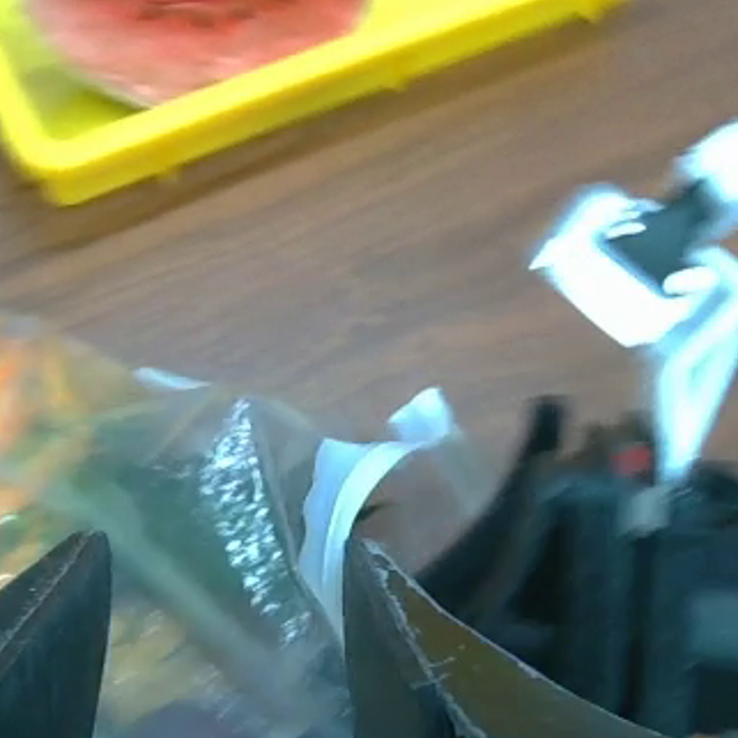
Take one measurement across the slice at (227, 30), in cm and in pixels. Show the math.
Real size ~ 14.1 cm
Endpoints: (32, 38), (356, 25)
Size in pixels = sqrt((356 - 32)**2 + (38 - 25)**2) = 324 px
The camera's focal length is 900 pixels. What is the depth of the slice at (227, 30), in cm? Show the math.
Distance = focal length * real size / size in pixels = 900 * 14.1 / 324 = 39.2 cm
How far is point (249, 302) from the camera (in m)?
0.404
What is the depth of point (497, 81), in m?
0.461
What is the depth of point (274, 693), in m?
0.321
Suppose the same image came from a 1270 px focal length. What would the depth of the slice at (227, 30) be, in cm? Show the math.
Distance = focal length * real size / size in pixels = 1270 * 14.1 / 324 = 55.3 cm
